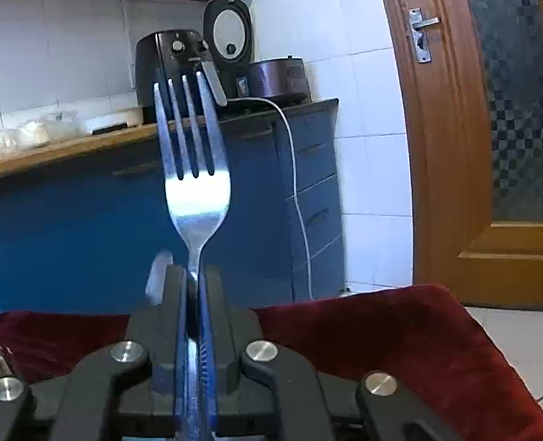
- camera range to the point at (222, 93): 41.3 in.
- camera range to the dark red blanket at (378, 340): 13.5 in.
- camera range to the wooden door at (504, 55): 38.8 in.
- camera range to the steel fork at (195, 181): 5.4 in.
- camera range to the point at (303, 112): 48.7 in.
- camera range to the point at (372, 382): 3.1 in.
